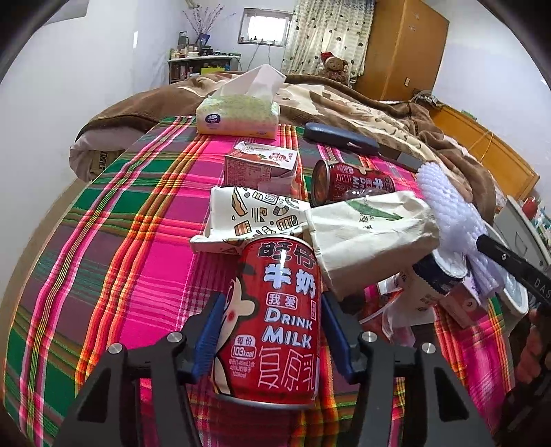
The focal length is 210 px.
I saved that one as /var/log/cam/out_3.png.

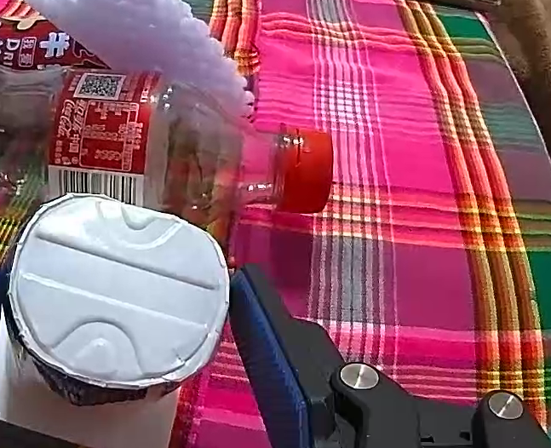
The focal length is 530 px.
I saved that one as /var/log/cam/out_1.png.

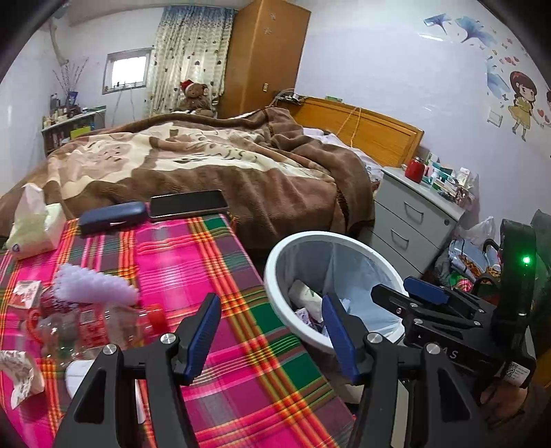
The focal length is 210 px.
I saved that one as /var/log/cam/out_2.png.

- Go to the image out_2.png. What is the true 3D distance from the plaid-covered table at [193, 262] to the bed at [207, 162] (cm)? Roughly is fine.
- That's roughly 50 centimetres.
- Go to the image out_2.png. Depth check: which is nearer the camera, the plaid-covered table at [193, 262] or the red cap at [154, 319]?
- The red cap is the nearer one.
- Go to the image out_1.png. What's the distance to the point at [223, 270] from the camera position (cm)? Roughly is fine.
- Depth: 11 centimetres.
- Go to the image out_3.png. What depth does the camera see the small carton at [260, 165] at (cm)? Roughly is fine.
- Around 19 centimetres.
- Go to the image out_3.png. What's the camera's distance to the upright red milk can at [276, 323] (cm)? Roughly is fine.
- 8 centimetres, roughly.
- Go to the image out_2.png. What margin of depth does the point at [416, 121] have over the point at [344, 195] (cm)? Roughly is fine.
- My estimate is 12 centimetres.
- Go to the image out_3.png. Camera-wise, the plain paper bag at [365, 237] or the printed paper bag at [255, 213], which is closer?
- The plain paper bag is nearer the lens.
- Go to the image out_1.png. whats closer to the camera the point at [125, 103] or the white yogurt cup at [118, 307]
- The nearer one is the white yogurt cup at [118, 307].
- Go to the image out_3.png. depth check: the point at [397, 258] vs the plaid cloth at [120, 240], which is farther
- The plaid cloth at [120, 240] sits farther back.
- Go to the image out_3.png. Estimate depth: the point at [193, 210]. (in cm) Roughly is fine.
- Approximately 19 centimetres.
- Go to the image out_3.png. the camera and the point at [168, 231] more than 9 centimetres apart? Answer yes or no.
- yes
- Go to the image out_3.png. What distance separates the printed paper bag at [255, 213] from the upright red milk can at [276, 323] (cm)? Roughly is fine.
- Straight line: 9 centimetres.
